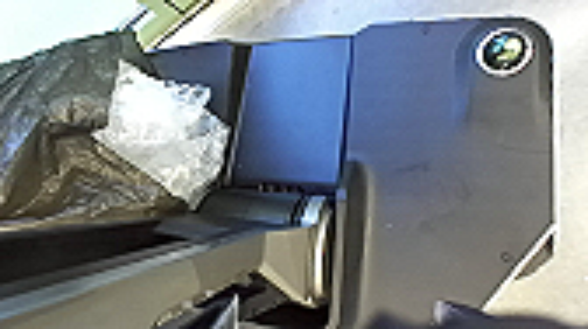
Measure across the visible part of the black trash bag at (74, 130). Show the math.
Real span ≈ 17.5 cm
Opposite edges: (58, 47), (93, 222)
Span in pixels = √((93 − 58)² + (222 − 47)²) = 178 px
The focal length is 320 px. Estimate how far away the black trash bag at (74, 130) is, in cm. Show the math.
Distance = focal length × real span ÷ span in pixels = 320 × 17.5 ÷ 178 = 31.5 cm
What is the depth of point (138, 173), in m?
0.33
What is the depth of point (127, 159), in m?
0.33
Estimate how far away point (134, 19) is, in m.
0.81
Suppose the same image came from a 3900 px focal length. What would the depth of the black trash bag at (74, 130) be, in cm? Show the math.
Distance = focal length × real span ÷ span in pixels = 3900 × 17.5 ÷ 178 = 383.4 cm
